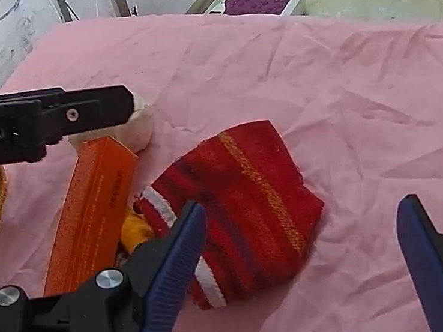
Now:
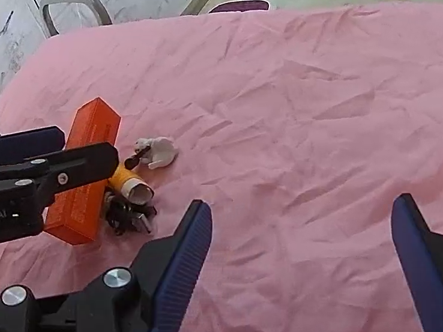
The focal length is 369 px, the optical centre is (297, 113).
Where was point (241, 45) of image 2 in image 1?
[286, 62]
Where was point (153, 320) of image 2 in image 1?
on the gripper
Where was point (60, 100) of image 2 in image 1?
hidden
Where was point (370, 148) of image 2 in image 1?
out of view
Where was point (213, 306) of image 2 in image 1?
out of view
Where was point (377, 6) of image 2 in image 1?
out of view
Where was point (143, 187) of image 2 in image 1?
hidden
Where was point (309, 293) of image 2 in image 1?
out of view
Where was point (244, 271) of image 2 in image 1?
out of view
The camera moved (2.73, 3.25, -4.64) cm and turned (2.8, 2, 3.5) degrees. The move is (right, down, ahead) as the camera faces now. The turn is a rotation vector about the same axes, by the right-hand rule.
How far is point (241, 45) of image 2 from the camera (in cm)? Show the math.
Same point in image 1: (286, 62)
Lens distortion: small
Without the rotation = (286, 62) rotated by (-2.8, -2, -3.5) degrees = (271, 81)
Shift in y = 81 - 45 = 36 px
Pixels from centre = 81 - 113 = -32 px
Depth = (focal length × move down - pixels from centre × move ahead) / shift = (369 × 3.25 - (-32) × (-4.64)) / 36 = (1199.25 - 148.48) / 36 = 1050.77 / 36 = 29.2 cm
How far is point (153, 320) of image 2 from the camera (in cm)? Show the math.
Same point in image 1: it moves with the camera, so can't triangulate
Depth ≈ 6.6 cm
